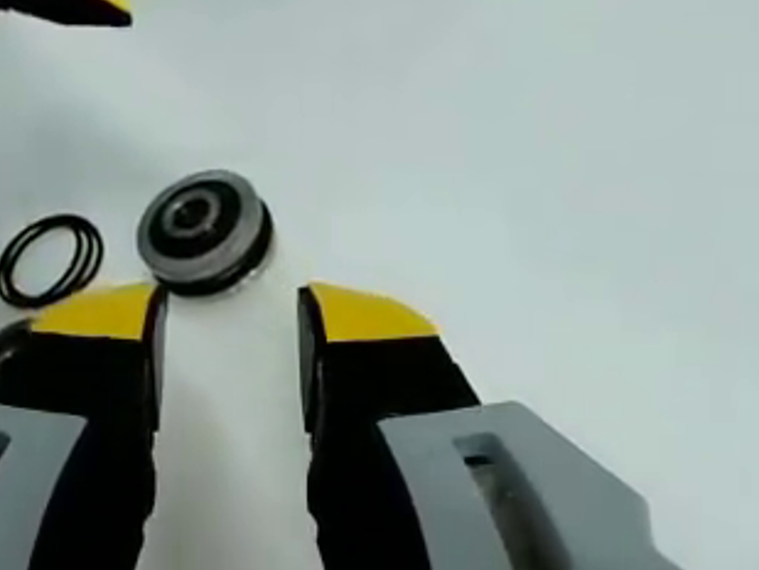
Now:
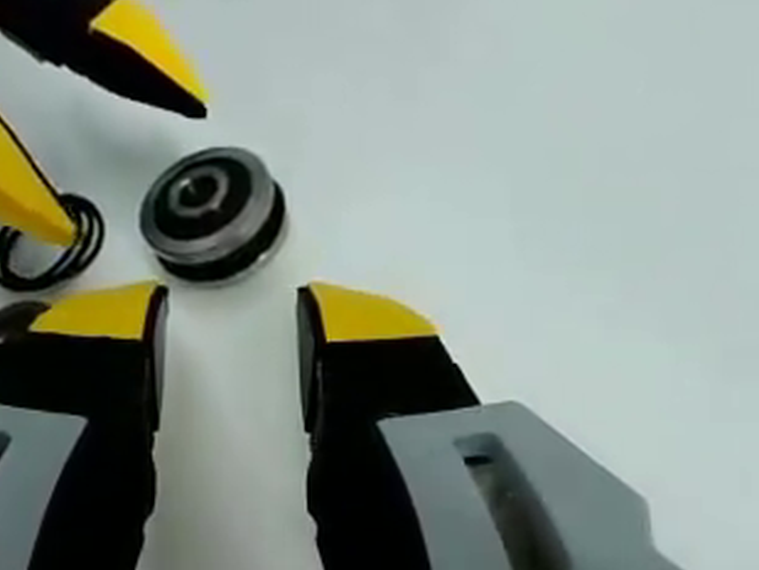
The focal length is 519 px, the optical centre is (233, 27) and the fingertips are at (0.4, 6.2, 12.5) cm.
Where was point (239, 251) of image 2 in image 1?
[230, 269]
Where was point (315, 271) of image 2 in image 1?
[312, 275]
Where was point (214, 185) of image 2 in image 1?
[206, 207]
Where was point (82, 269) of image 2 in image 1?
[83, 285]
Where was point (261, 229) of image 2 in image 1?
[251, 247]
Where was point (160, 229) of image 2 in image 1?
[156, 249]
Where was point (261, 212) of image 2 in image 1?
[250, 232]
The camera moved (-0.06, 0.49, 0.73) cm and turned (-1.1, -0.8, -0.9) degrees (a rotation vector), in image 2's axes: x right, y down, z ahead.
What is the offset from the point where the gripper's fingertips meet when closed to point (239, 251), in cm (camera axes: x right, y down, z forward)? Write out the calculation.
Same point in image 1: (230, 269)
Lens distortion: too large to triangulate
Depth ≈ 13.2 cm
Right of the camera ≈ 0.2 cm
Down from the camera ≈ 6.1 cm
From the fingertips = (right, down, depth) - fingertips = (0.2, 6.1, 13.2) - (0.4, 6.2, 12.5) = (-0.2, -0.1, 0.7) cm
Between the fingers? maybe
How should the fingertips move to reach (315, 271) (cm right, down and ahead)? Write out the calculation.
Same point in image 1: (312, 275)
Lens distortion: too large to triangulate
Depth ≈ 13.2 cm
Right of the camera ≈ 2.3 cm
Down from the camera ≈ 6.8 cm
From the fingertips = (right, down, depth) - fingertips = (2.3, 6.8, 13.2) - (0.4, 6.2, 12.5) = (1.9, 0.6, 0.7) cm
Between the fingers? maybe
